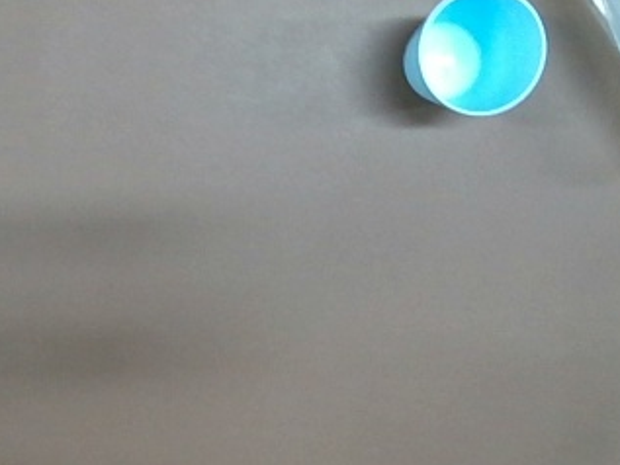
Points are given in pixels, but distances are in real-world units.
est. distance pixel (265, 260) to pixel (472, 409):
8 inches
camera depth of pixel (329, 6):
21 inches
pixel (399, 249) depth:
23 inches
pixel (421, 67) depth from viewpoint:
20 inches
